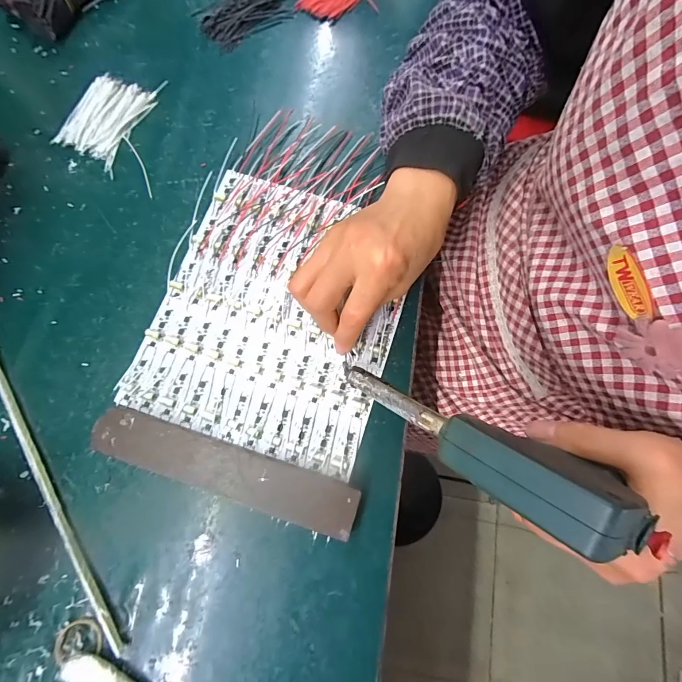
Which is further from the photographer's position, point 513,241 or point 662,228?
point 513,241

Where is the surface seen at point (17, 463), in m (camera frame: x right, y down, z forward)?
(-0.250, 0.095, 0.270)

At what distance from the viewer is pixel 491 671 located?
82.1 cm

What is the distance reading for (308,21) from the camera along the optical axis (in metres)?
0.384

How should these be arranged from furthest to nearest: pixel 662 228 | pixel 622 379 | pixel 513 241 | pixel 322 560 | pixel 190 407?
pixel 513 241 → pixel 190 407 → pixel 322 560 → pixel 622 379 → pixel 662 228

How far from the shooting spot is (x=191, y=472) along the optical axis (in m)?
0.248

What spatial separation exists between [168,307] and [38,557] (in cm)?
20.4

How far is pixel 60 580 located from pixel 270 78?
477mm

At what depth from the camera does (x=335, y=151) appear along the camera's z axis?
1.108 feet

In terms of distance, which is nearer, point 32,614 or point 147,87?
point 32,614

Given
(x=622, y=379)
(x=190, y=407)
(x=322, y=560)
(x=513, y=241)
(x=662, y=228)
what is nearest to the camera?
(x=662, y=228)

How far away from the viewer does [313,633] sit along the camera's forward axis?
236mm

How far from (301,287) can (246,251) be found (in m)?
0.100

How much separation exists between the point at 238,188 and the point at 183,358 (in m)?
0.165

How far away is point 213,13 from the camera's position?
38.8 cm

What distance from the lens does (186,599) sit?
0.244 metres

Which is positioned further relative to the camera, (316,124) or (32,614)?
(316,124)

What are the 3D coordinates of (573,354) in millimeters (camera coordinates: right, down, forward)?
(163, 10, 245)

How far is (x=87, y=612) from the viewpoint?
0.243m

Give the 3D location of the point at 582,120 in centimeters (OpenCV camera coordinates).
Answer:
(13.3, -12.2, 19.3)

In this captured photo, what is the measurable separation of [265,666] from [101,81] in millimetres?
549

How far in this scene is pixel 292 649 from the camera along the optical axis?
0.234 metres

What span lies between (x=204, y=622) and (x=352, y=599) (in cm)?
10.2
